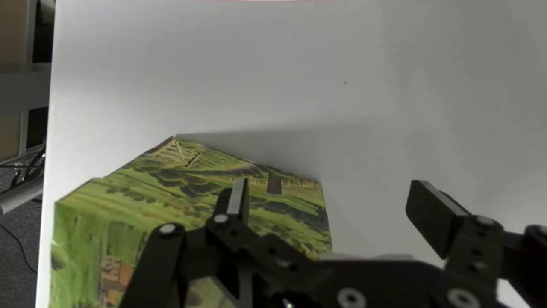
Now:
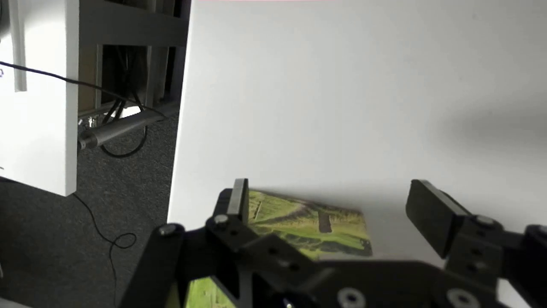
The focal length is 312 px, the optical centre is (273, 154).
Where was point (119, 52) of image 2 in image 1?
hidden
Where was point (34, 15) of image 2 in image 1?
out of view
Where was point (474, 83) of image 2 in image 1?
hidden
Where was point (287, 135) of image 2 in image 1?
hidden
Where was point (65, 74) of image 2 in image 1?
out of view
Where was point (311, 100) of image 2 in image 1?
hidden
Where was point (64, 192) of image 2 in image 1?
out of view
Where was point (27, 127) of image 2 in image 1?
out of view
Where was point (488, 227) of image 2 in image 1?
on the gripper
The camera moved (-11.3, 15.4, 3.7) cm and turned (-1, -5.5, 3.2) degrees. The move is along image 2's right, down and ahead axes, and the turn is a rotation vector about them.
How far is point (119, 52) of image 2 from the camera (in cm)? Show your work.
Same point in image 1: hidden, so can't triangulate
Depth ≈ 88.1 cm
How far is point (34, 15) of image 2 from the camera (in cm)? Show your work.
Same point in image 1: out of view, so can't triangulate
Depth ≈ 46.2 cm
